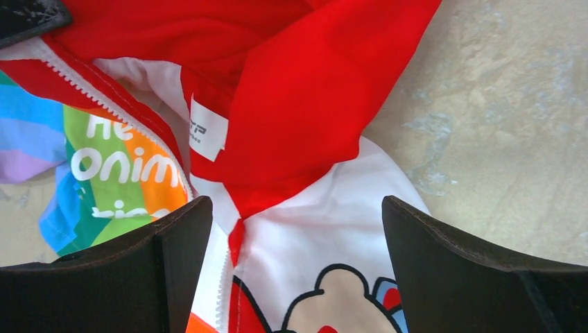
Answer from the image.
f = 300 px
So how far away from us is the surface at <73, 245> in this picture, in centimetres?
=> 30.6 cm
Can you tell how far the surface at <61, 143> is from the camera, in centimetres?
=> 26.1 cm
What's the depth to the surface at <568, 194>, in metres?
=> 0.195 m
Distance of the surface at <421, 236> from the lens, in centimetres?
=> 10.2 cm
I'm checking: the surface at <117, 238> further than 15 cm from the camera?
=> no
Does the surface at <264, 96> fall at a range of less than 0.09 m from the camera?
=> no
